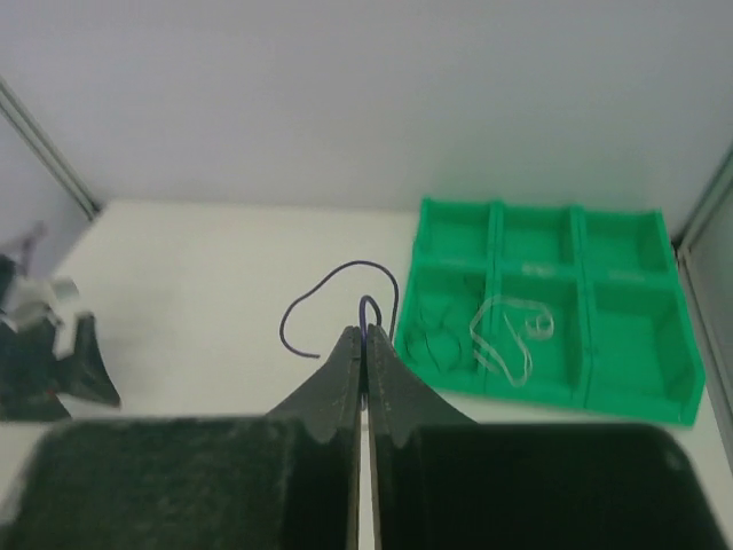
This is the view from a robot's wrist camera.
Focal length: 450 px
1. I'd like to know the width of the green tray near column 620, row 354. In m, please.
roughly 0.357 m
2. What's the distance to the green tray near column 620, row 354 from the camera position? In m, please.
roughly 0.612 m
